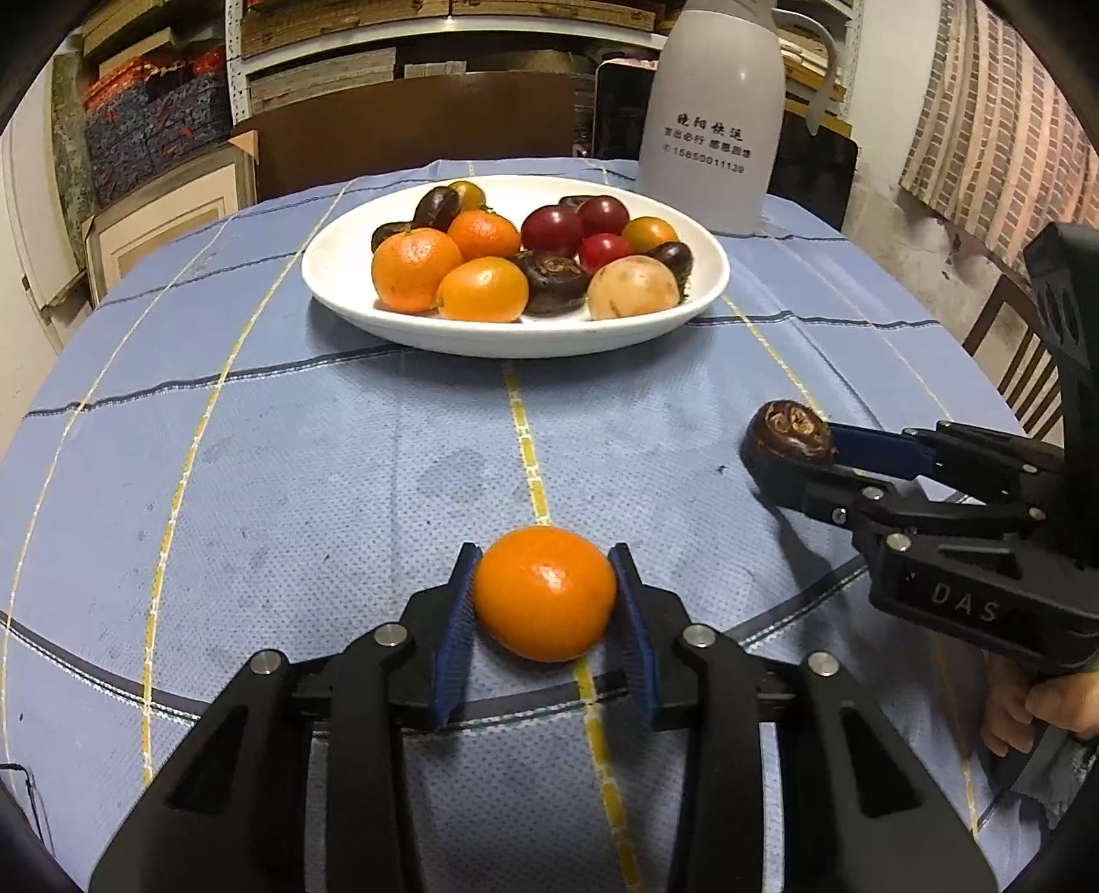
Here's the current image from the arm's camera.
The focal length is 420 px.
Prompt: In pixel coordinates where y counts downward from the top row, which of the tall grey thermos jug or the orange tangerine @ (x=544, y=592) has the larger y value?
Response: the orange tangerine

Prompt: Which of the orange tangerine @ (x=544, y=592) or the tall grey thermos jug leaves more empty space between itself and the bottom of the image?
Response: the tall grey thermos jug

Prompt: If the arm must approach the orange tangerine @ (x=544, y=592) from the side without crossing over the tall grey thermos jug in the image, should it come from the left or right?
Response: left

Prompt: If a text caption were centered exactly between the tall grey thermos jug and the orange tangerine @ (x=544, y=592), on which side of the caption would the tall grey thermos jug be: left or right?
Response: right

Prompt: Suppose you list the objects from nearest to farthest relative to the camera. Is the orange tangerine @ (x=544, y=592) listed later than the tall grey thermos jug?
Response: no

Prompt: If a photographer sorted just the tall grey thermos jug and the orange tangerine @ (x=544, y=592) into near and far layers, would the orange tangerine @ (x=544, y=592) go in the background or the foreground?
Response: the foreground

